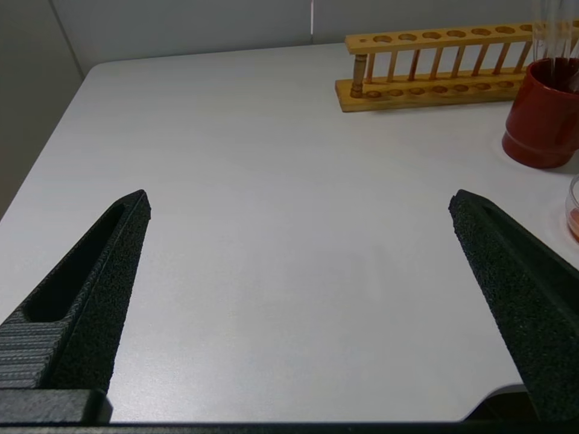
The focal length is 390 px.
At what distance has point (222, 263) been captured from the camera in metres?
0.30

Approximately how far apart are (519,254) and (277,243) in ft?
0.78

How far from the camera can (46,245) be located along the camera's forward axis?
31.4cm

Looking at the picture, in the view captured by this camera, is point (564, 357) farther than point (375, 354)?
No

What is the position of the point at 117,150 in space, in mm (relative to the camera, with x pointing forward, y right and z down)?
(400, -181, -70)

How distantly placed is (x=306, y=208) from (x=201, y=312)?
127 mm

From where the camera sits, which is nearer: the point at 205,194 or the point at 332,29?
the point at 205,194

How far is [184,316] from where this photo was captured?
26.9 centimetres

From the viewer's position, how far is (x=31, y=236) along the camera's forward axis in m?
0.32

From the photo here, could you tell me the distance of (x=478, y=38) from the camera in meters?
0.40

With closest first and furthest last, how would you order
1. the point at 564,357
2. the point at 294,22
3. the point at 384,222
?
the point at 564,357 → the point at 384,222 → the point at 294,22

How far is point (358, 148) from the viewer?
0.40 m

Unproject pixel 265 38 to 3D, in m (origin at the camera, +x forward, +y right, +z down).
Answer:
(0.540, -0.035, -0.251)

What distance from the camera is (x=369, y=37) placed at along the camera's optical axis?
408mm

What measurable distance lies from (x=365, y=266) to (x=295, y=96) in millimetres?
251

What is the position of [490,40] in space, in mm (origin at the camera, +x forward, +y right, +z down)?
(403, 205, -180)

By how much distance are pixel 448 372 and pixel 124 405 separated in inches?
7.69

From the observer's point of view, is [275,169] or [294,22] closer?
[275,169]

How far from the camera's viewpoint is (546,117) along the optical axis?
33.7 cm

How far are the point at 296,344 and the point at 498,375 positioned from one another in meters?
0.12

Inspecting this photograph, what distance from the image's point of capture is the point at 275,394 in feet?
0.76

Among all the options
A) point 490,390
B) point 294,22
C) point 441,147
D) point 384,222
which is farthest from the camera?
point 294,22

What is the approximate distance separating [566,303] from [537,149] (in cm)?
34.1
